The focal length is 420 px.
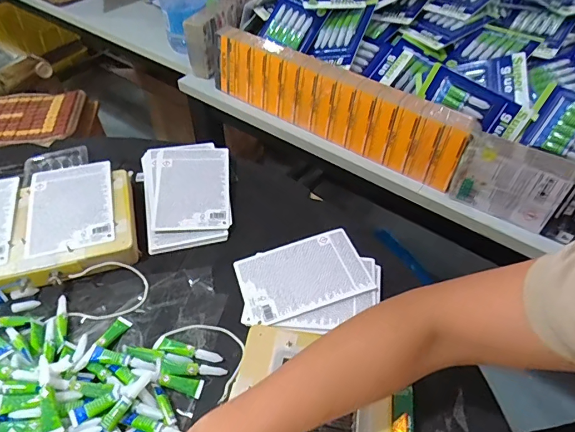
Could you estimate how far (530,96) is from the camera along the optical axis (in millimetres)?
657

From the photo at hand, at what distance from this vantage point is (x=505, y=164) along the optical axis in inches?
23.09

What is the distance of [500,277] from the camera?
31.5 cm

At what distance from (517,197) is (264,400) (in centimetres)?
47.9

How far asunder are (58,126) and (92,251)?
0.640m

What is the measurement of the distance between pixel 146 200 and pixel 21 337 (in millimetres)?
257

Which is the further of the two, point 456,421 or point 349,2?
point 349,2

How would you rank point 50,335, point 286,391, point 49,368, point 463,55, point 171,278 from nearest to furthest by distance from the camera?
point 286,391, point 49,368, point 50,335, point 171,278, point 463,55

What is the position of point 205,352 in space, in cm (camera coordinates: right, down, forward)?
(-9.9, 16.5, 50.0)

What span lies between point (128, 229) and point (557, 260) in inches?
20.18

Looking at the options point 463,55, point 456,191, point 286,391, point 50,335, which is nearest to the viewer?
point 286,391

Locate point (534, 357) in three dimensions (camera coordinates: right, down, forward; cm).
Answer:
(17.1, 9.8, 28.7)

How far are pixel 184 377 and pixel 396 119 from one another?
479 mm

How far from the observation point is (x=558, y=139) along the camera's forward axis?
613 mm

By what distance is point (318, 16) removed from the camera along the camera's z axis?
80.2 cm

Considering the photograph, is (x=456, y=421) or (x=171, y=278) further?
(x=171, y=278)

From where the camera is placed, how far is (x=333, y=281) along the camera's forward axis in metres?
0.548

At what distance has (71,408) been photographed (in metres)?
0.436

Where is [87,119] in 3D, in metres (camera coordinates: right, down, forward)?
(-0.529, -0.253, 1.096)

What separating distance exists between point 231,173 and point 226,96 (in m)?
0.245

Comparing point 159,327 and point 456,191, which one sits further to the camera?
point 456,191

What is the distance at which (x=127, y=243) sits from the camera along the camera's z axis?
0.568 meters

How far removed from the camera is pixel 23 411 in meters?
0.428
